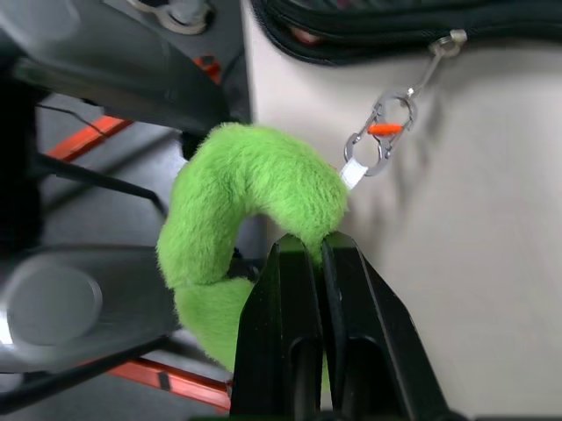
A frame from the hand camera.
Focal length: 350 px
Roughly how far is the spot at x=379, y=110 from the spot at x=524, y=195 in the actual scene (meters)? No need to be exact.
0.07

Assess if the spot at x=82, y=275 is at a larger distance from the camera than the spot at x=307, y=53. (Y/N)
Y

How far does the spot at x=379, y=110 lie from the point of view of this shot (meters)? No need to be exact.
0.14

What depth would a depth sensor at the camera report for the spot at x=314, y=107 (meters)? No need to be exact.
0.14

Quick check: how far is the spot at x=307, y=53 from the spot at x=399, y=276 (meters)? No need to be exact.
0.10

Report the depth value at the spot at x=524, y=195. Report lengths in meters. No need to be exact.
0.14

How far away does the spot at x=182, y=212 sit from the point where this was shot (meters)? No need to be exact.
0.10

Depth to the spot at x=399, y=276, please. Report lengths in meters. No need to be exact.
0.13

